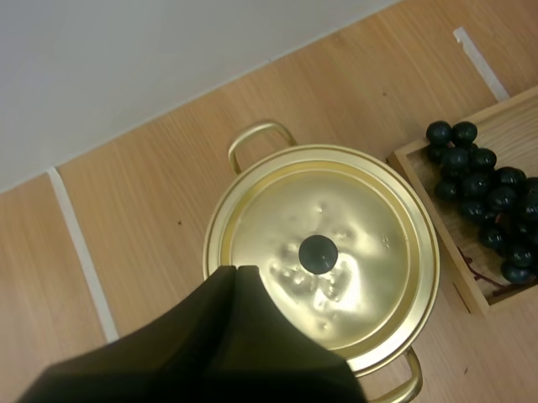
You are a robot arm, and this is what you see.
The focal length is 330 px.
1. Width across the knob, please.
0.026 metres
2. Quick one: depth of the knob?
0.215 metres
